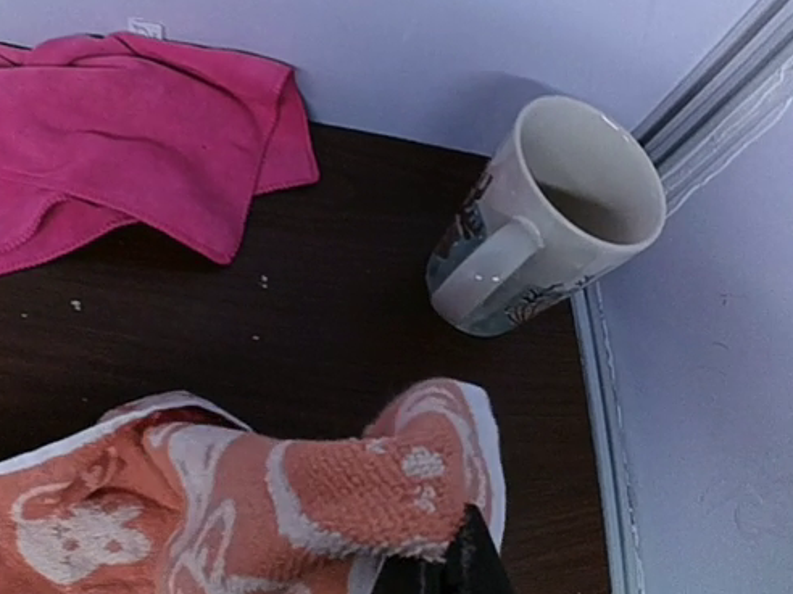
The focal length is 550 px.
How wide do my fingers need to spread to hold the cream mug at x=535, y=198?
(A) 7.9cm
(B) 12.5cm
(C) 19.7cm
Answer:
A
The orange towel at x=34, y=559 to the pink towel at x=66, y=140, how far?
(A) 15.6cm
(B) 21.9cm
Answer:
B
